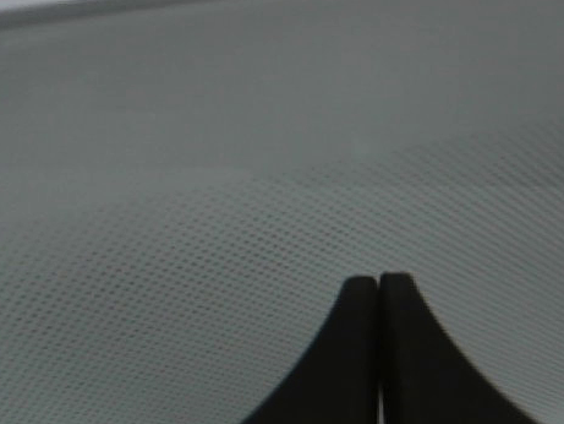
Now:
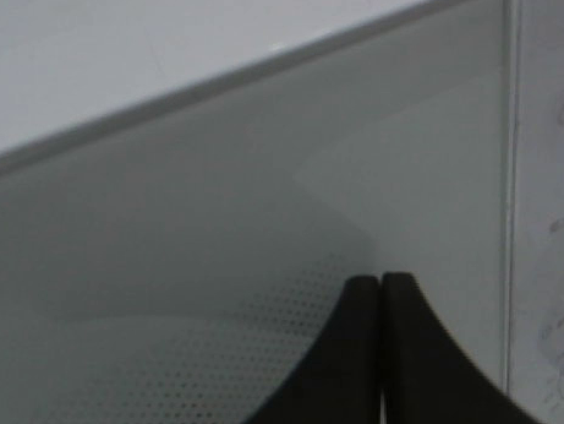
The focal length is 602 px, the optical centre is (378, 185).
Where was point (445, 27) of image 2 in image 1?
out of view
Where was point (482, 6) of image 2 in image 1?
out of view
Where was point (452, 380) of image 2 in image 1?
on the gripper
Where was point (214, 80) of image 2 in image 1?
out of view
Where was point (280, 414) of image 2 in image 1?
on the gripper
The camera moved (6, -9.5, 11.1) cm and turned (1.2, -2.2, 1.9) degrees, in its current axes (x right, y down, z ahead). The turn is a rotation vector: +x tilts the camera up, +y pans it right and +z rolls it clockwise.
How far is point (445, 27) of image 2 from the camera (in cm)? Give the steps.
In image 1: out of view, so can't triangulate
Depth by eye ≈ 11.1 cm
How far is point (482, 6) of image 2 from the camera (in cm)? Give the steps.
In image 1: out of view, so can't triangulate
Depth by eye ≈ 11.4 cm
